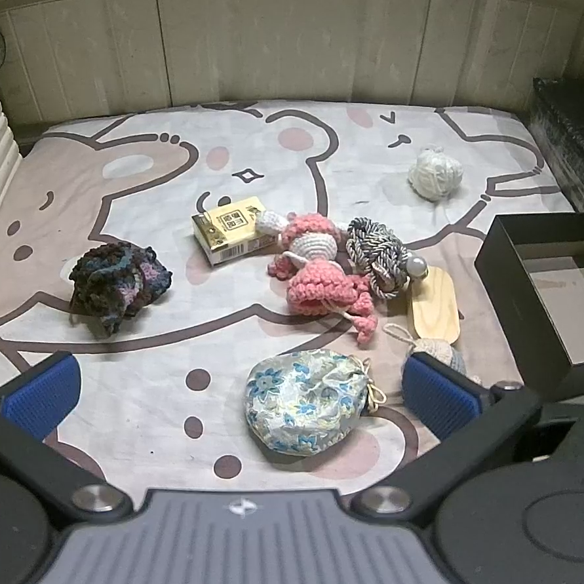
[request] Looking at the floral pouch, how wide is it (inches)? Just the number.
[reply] 3.9
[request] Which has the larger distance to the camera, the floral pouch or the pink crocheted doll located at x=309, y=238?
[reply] pink crocheted doll
